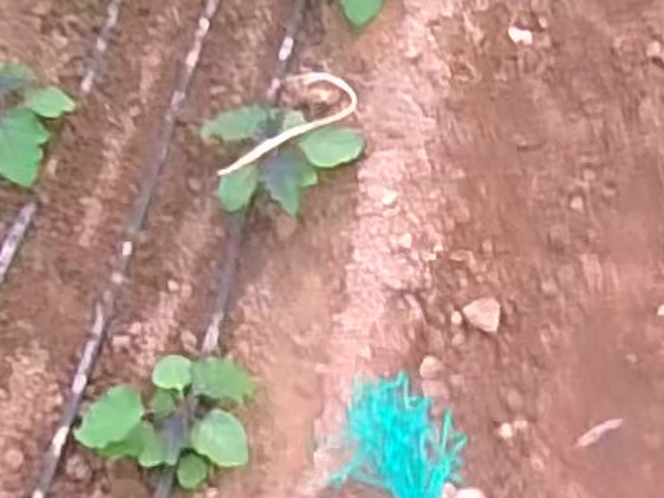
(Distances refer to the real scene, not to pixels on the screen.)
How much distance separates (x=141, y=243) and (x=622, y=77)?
100.3 centimetres

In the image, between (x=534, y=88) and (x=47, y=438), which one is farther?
(x=534, y=88)

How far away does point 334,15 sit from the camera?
2060 millimetres

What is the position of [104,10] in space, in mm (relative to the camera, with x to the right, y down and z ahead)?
(-478, -506, 2133)

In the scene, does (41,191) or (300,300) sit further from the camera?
(41,191)

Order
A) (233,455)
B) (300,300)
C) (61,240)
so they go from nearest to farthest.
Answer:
(233,455), (300,300), (61,240)

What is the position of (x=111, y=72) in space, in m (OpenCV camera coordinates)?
(-0.448, -0.361, 2.054)

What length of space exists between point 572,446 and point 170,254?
0.811 m

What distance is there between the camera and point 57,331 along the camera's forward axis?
1787 millimetres

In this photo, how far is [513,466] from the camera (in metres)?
1.535

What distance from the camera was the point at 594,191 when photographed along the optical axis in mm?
1780

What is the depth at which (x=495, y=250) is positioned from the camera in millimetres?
1742

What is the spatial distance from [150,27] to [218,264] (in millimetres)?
619

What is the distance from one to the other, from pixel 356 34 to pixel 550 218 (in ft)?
1.887

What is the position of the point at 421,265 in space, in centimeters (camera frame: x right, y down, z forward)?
(15.7, 2.9, 168.4)

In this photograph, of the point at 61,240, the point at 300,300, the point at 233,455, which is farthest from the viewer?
the point at 61,240

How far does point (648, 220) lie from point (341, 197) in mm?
564

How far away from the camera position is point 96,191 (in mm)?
1922

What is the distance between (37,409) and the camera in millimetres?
1708

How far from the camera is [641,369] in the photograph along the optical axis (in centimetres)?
161.7

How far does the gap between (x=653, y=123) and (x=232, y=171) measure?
2.630ft

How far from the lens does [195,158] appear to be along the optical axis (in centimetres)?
193.6
